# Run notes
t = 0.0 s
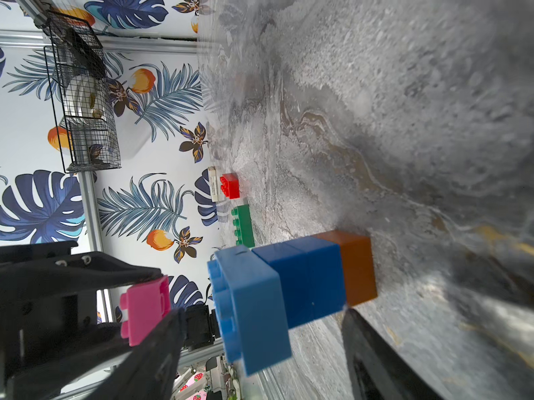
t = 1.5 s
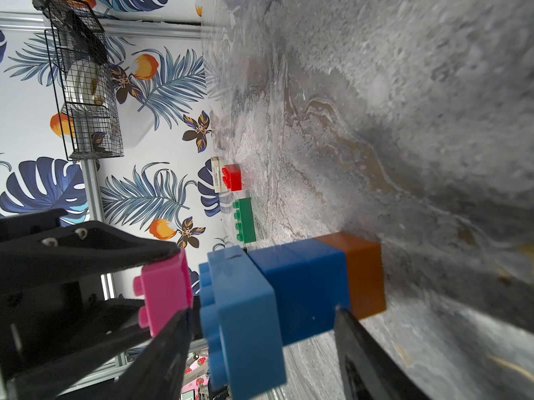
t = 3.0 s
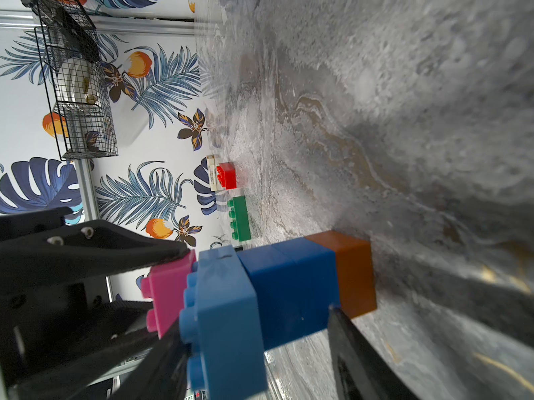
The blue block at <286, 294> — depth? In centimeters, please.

9.2

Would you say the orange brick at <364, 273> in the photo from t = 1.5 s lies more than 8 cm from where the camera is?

Yes.

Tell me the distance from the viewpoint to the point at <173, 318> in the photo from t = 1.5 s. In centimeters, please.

8.5

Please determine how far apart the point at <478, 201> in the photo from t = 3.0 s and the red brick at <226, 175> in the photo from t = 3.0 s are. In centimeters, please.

34.5

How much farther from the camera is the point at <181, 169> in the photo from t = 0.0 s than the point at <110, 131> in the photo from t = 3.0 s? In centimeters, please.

12.8

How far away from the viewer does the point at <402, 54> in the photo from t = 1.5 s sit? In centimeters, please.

8.5

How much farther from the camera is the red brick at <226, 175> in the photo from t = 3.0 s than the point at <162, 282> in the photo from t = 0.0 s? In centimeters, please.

21.0

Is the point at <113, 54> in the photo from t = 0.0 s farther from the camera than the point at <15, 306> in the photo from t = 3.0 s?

Yes.

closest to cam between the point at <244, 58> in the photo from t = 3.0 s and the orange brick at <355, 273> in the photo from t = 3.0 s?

orange brick at <355, 273> in the photo from t = 3.0 s

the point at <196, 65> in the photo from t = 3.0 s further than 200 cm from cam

No.

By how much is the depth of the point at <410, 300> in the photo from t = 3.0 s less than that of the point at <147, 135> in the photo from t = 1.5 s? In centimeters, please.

63.8

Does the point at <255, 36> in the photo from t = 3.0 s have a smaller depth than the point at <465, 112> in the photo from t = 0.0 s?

No.

